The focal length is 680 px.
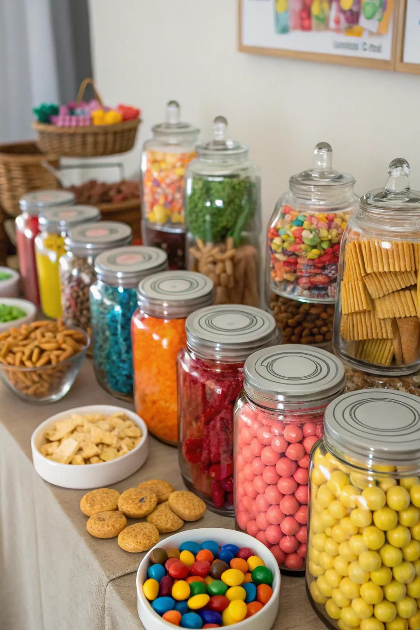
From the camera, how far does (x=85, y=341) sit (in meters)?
1.35

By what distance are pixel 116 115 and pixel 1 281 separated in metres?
0.52

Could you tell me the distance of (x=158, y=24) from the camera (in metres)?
1.82

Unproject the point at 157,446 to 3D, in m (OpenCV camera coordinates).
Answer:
(-0.09, 0.23, 1.16)

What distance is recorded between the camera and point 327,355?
2.91 ft

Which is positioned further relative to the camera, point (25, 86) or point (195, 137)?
point (25, 86)

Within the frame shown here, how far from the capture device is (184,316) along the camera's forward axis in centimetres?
109

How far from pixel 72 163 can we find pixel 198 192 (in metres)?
1.74

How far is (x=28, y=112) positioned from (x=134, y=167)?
2.88ft

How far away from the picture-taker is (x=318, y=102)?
4.30 ft

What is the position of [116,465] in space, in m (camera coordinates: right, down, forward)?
(-0.14, 0.23, 1.03)

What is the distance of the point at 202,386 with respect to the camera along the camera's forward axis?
95 centimetres

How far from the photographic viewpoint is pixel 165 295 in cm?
109

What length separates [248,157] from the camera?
153 cm

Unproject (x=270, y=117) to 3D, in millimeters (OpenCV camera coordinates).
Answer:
(132, -427, 1464)

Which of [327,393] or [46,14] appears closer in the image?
[327,393]

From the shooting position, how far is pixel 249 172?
132 cm

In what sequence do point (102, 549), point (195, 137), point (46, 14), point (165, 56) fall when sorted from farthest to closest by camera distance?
1. point (46, 14)
2. point (165, 56)
3. point (195, 137)
4. point (102, 549)

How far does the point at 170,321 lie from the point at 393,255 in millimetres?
378

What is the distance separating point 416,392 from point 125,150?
1196mm

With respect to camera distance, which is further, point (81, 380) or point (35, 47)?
point (35, 47)

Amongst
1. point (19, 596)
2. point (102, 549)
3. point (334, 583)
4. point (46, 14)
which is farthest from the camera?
point (46, 14)

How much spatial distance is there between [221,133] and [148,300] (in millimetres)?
433
